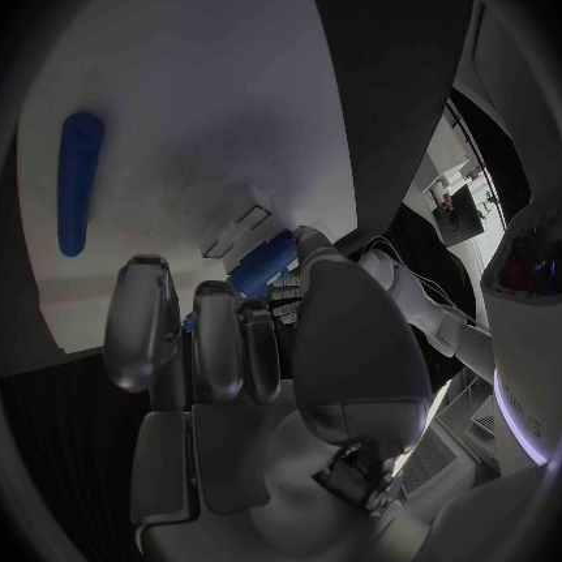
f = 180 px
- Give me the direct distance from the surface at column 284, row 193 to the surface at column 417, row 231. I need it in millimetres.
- Roughly 1411 mm
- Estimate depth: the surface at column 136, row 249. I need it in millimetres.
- Roughly 97 mm
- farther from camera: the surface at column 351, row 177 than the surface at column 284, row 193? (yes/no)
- Yes
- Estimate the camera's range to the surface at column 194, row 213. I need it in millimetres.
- Roughly 102 mm
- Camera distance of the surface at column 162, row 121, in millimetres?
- Roughly 47 mm
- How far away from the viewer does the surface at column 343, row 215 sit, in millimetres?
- Roughly 234 mm
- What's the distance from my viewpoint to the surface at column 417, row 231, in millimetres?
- Roughly 1065 mm
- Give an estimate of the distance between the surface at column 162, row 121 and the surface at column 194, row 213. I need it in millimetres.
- Roughly 57 mm
